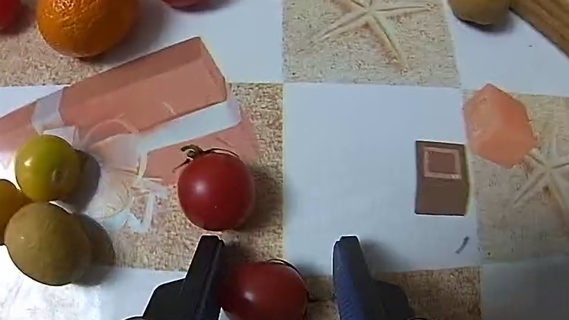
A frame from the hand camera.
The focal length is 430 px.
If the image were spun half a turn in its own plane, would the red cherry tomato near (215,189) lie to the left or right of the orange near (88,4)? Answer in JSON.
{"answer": "left"}
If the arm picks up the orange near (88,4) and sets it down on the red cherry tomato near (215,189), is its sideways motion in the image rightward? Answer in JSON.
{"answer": "yes"}
